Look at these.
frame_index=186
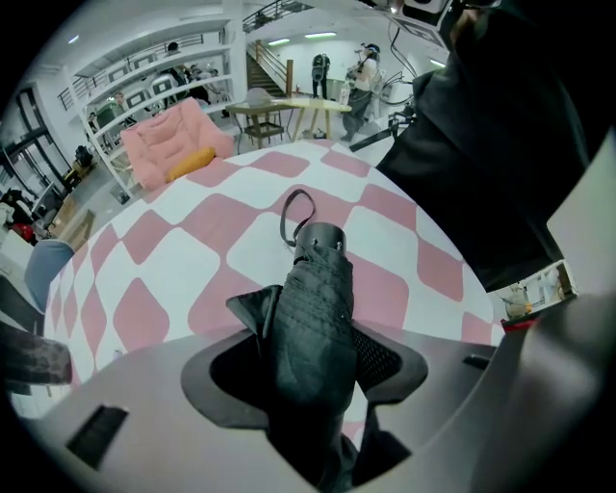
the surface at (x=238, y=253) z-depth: 13 centimetres.
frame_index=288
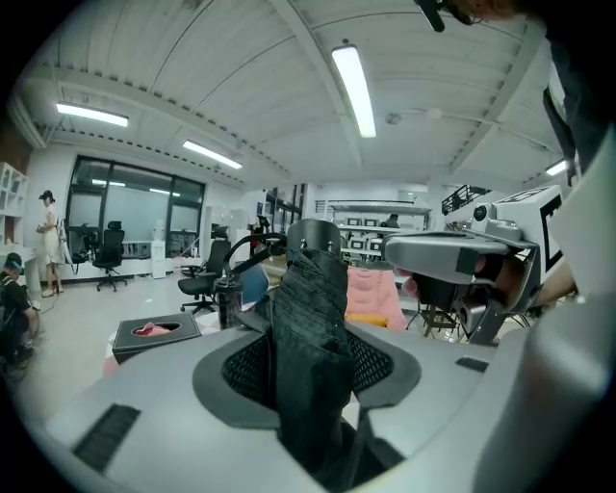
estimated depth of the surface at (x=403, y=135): 173 centimetres.
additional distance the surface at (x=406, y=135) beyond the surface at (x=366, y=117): 44 centimetres.
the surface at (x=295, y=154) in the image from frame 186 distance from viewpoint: 23 centimetres.
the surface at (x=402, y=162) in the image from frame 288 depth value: 249 centimetres.
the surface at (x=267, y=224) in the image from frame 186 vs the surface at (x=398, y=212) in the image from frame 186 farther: The surface at (x=398, y=212) in the image from frame 186.
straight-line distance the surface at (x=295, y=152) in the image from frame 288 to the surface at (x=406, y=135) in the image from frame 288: 214 centimetres.
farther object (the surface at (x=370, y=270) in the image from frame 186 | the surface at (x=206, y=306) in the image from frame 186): The surface at (x=370, y=270) in the image from frame 186.
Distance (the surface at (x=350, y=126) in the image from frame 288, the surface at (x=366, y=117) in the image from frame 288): 45 centimetres.
